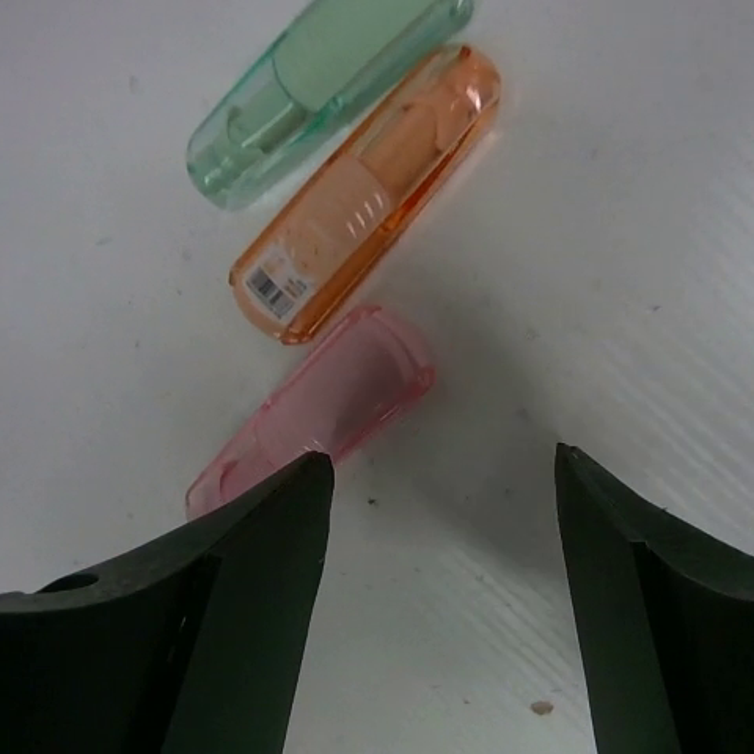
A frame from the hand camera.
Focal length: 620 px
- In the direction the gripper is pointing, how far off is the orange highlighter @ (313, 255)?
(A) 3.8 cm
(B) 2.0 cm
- A
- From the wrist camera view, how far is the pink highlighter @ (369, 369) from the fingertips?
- 2.8 cm
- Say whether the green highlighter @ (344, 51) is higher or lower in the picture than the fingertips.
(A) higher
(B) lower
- A
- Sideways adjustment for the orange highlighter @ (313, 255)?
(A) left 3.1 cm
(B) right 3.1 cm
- A
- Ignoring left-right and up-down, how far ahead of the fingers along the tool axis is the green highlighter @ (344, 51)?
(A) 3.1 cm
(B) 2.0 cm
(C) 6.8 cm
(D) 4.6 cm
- C
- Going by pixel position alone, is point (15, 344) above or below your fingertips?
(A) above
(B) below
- A
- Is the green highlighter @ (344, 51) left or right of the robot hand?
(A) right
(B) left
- B
